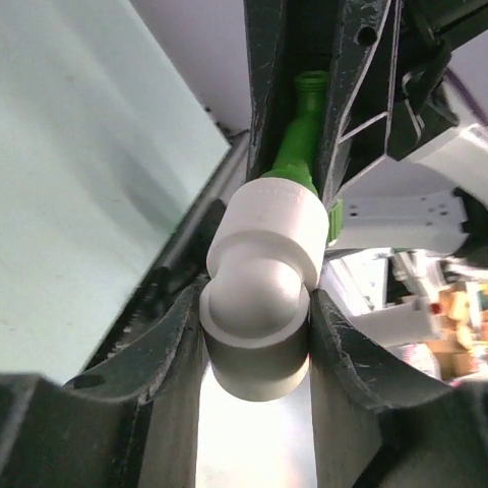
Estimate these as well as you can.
Judging by the image, how wide do you think the white fitting at <264, 258> is? Round it.
Answer: 0.03 meters
I want the one farther from the camera, the white fitting at <264, 258> or the green tap at <297, 151>.
A. the white fitting
B. the green tap
Answer: B
Need to know how long the white fitting at <264, 258> is before moving on.
A. 0.07 meters
B. 0.74 meters
C. 0.34 meters
D. 0.15 meters
Answer: A
